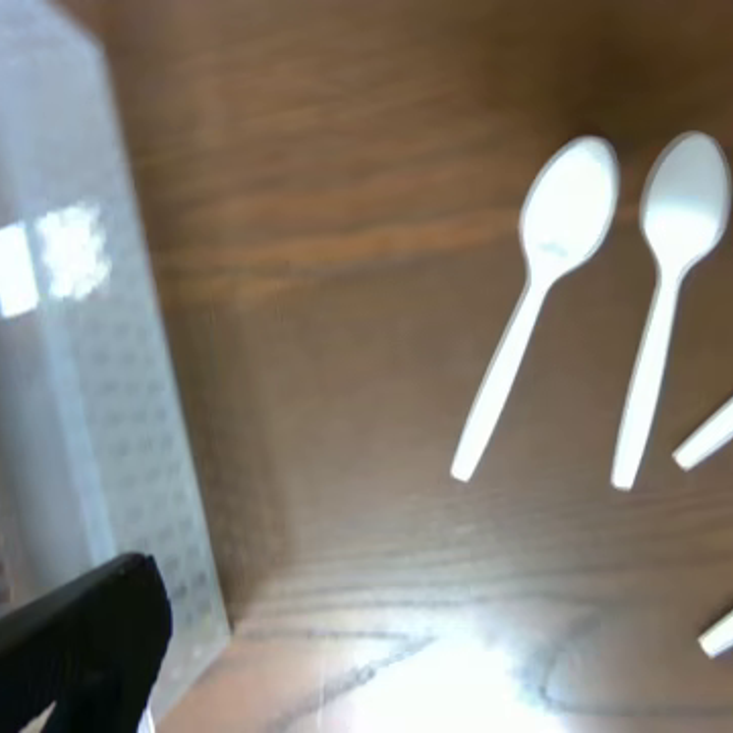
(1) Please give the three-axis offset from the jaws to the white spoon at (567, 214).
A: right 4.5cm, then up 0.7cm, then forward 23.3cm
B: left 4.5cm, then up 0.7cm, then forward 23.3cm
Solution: A
